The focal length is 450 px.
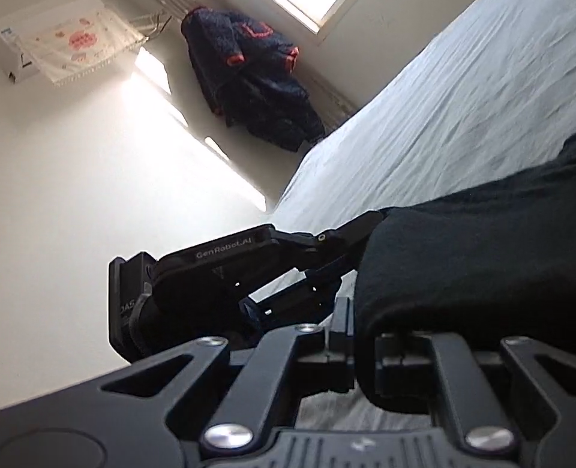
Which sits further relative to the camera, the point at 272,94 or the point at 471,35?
the point at 272,94

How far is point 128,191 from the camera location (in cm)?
218.4

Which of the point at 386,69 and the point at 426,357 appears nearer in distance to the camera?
the point at 426,357

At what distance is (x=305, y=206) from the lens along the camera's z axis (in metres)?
1.278

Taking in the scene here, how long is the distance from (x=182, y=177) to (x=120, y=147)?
1.289 feet

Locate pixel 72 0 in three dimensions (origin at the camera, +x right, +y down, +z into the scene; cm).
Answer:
(-155.5, -153.8, 251.7)

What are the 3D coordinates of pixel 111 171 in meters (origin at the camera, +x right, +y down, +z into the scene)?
(-0.927, -0.306, 2.178)

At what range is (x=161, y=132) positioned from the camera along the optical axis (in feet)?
8.283

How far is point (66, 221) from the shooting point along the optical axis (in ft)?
6.204

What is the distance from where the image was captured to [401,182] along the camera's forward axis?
2.071 feet

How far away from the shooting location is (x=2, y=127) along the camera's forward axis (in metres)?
1.899

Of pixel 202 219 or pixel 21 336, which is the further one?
pixel 202 219

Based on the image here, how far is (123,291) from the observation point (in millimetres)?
290

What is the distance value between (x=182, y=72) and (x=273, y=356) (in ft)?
10.003

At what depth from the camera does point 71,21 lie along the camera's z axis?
2278mm

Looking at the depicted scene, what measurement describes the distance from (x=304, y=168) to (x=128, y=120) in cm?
113.2

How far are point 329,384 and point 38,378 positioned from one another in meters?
1.769

